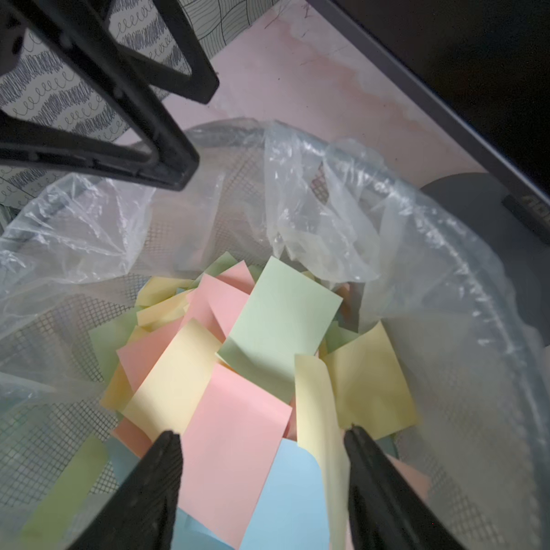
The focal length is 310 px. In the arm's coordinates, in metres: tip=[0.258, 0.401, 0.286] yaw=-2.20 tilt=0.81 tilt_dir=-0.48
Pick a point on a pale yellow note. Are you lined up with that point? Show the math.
Pale yellow note: pixel (318, 418)
Where the gripper would land if it went straight down: (282, 418)
Error right in the image ≈ 0.020 m
Error up in the image ≈ 0.001 m
Image right, in the arm's axes = (cos(yaw), sin(yaw)) = (cos(-2.20), sin(-2.20)) = (-0.589, -0.808)
Image up, in the arm's axes = (-sin(yaw), cos(yaw)) = (0.808, -0.589)
Move = error right * image right + error up * image up = 0.020 * (-0.589, -0.808) + 0.001 * (0.808, -0.589) = (-0.011, -0.017) m
New position = tip + move = (0.258, 0.401) + (-0.011, -0.017) = (0.247, 0.384) m
Distance to move = sqrt((-0.011)^2 + (-0.017)^2) = 0.02025 m
Lined up (within 0.02 m)? 0.02025 >= 0.02, so no
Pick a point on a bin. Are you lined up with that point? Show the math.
Bin: pixel (50, 333)
Where the gripper would land if it went straight down: (282, 418)
Error right in the image ≈ -0.120 m
Error up in the image ≈ 0.040 m
Image right, in the arm's axes = (cos(yaw), sin(yaw)) = (cos(-2.20), sin(-2.20)) = (-0.589, -0.808)
Image up, in the arm's axes = (-sin(yaw), cos(yaw)) = (0.808, -0.589)
Move = error right * image right + error up * image up = -0.120 * (-0.589, -0.808) + 0.040 * (0.808, -0.589) = (0.103, 0.073) m
New position = tip + move = (0.258, 0.401) + (0.103, 0.073) = (0.361, 0.474) m
Distance to move = sqrt(0.103^2 + 0.073^2) = 0.126 m
Lined up (within 0.02 m)? 0.126 >= 0.02, so no
